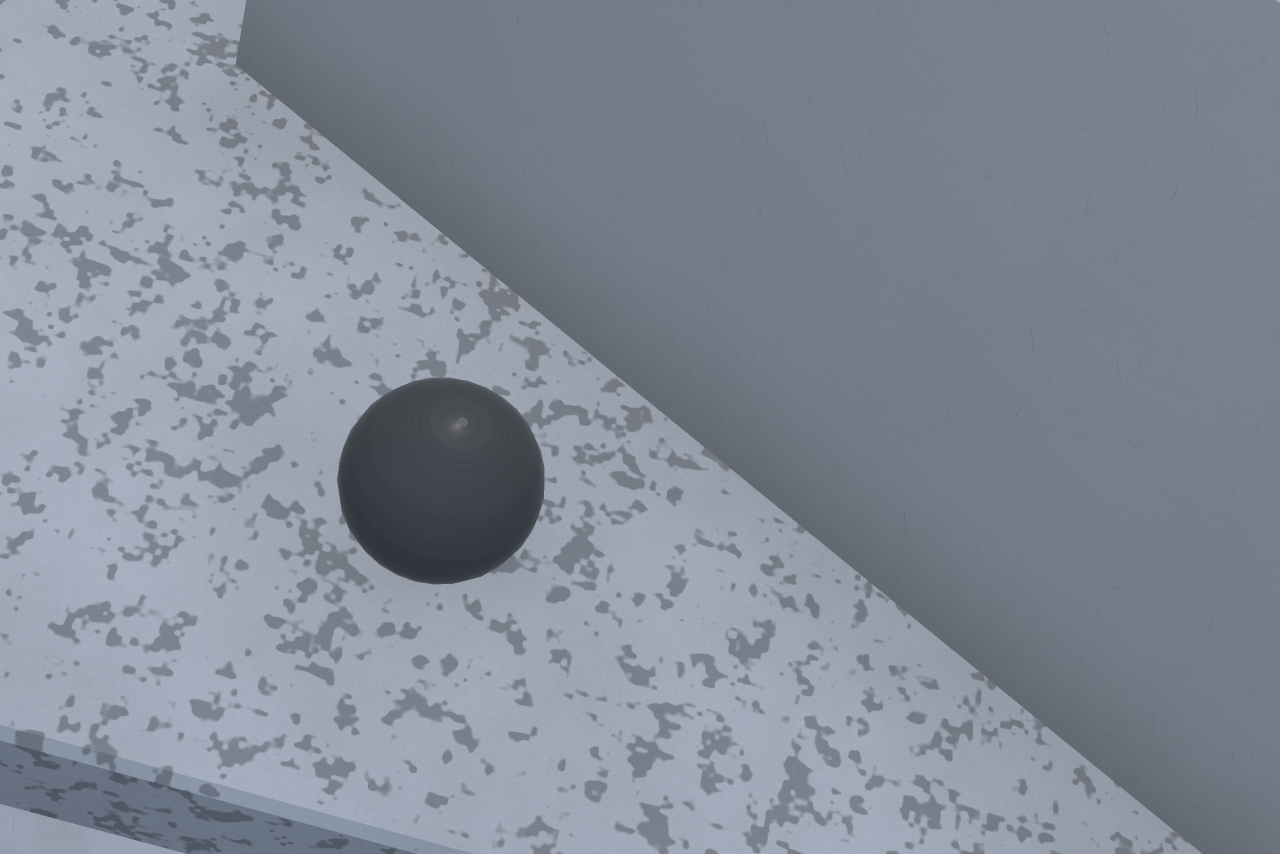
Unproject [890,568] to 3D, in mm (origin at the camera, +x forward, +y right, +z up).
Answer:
(437, 52, -29)

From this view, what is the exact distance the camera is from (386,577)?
412mm

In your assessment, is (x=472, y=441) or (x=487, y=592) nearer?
(x=472, y=441)

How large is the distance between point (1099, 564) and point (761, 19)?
121mm

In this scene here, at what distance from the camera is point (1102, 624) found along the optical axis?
40.7 cm

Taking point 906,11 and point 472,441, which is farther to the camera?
point 472,441

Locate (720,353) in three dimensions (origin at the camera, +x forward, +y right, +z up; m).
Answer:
(0.432, 0.017, 0.015)

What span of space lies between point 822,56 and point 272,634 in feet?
0.488

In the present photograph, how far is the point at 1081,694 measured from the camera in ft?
1.386

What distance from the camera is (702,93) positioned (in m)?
0.394

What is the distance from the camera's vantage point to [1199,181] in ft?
1.106

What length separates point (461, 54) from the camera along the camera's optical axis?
1.409 feet

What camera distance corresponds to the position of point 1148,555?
390 millimetres

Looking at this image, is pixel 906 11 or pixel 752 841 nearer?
pixel 906 11

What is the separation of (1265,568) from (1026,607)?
0.057m

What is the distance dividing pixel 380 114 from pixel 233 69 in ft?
0.145

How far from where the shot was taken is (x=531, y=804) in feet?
1.288
